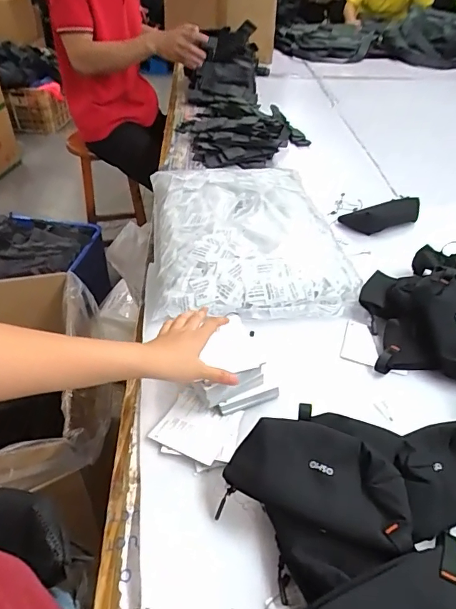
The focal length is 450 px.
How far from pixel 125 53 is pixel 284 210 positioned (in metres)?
1.067

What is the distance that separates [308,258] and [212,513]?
449mm

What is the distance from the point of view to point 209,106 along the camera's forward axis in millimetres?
1655

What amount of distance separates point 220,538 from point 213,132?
3.913 feet

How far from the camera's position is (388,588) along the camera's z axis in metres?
0.401

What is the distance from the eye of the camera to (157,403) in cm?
64.7

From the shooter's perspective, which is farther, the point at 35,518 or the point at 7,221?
the point at 7,221

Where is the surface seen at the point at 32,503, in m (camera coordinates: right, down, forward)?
(-0.191, 0.194, 0.444)

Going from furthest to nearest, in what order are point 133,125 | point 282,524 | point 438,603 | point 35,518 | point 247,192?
point 133,125 > point 247,192 > point 282,524 > point 35,518 > point 438,603

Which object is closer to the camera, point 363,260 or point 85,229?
point 363,260

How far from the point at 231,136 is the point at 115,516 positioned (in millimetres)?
1122

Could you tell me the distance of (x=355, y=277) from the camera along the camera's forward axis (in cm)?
82.4

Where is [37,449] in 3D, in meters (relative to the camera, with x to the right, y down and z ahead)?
(-0.316, 0.240, 0.756)

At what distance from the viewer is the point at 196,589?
18.25 inches

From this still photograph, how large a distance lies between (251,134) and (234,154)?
10.4 cm

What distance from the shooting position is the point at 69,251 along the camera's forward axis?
1.697 metres

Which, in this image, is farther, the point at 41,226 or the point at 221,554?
the point at 41,226

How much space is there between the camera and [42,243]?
175.1 cm

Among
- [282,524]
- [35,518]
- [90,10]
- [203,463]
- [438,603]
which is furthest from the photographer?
[90,10]

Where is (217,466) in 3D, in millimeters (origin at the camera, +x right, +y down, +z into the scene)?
(-14, 200, 562)

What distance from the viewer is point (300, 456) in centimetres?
50.1

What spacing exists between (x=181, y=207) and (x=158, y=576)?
2.072ft

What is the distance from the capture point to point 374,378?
71.0 cm
